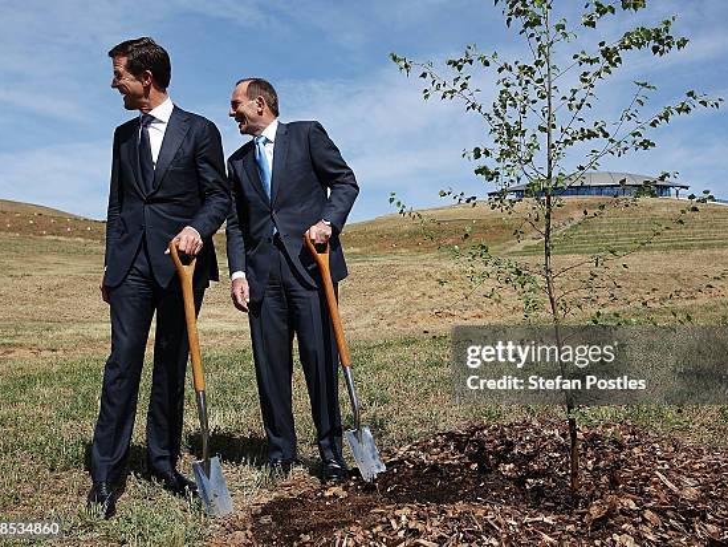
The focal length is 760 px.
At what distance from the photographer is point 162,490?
5037 mm

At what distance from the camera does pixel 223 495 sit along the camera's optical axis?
4.58 metres

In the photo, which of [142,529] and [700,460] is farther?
[700,460]

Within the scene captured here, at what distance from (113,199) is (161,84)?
2.76ft

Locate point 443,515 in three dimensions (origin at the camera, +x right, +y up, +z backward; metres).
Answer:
(0.41, -1.26, -3.93)

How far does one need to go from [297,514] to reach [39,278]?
29420mm

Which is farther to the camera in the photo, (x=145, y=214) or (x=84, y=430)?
(x=84, y=430)

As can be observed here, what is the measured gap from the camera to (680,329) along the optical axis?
38.7 ft

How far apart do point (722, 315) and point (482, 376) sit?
786 centimetres

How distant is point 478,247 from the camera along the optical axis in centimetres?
448

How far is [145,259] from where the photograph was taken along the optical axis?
491 cm

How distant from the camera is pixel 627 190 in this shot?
181 inches

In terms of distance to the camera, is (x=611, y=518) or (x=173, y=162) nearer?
(x=611, y=518)

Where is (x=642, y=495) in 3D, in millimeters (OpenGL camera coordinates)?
(1610, -1284, -4350)

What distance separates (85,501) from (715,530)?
3.78 metres

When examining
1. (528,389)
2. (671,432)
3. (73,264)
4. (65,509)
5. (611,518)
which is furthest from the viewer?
(73,264)

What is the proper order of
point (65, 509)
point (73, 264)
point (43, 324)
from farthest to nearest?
1. point (73, 264)
2. point (43, 324)
3. point (65, 509)

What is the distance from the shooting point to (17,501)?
16.6 feet

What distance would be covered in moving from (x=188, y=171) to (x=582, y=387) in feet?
18.1

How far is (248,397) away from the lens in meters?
8.40

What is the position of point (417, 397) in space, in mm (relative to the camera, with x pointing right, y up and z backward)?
(563, -1314, -8022)

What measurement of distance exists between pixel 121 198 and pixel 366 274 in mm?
23612

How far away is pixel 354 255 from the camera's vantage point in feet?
143
